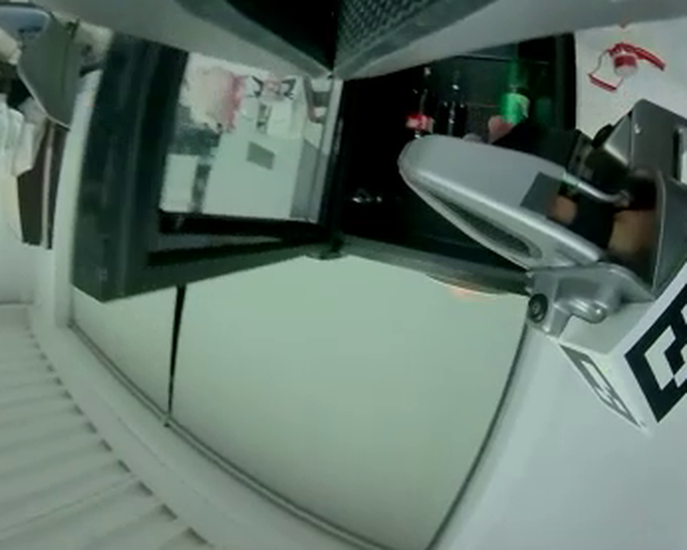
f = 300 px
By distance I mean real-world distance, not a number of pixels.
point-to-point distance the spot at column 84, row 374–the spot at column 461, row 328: 2.8 m
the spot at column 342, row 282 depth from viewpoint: 1.3 m
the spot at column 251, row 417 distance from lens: 1.5 m
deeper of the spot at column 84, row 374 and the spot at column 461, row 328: The spot at column 84, row 374
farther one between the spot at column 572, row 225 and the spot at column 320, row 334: The spot at column 320, row 334
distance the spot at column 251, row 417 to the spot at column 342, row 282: 0.9 m
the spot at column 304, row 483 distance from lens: 1.4 m
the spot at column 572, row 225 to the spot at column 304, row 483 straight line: 1.8 m
